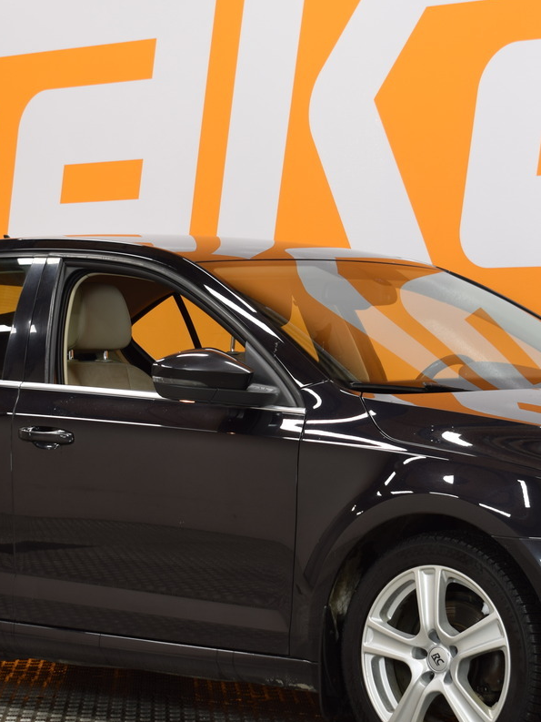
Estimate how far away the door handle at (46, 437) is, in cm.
696.6
